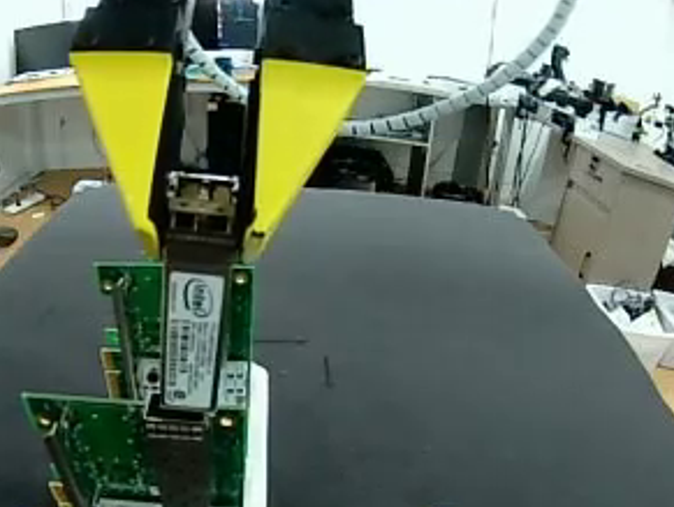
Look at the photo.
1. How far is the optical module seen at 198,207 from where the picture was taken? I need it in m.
0.097 metres
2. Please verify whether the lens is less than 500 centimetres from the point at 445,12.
yes
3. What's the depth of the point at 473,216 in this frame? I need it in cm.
71.0 centimetres
